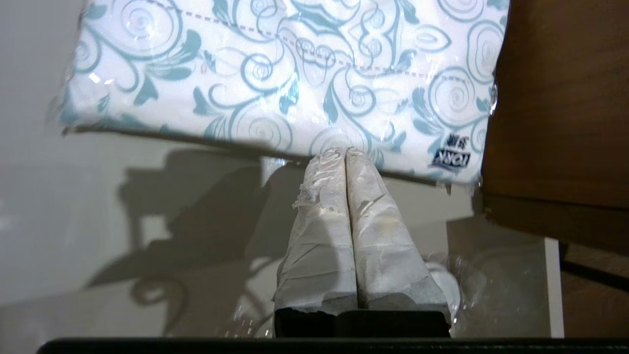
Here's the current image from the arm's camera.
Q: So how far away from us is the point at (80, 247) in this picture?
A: 312 millimeters
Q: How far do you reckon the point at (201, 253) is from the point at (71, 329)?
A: 148 millimeters
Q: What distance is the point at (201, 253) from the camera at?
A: 335 millimeters
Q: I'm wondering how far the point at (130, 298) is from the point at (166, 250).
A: 58 millimeters
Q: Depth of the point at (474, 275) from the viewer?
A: 377 millimeters
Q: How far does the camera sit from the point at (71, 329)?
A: 320 millimeters
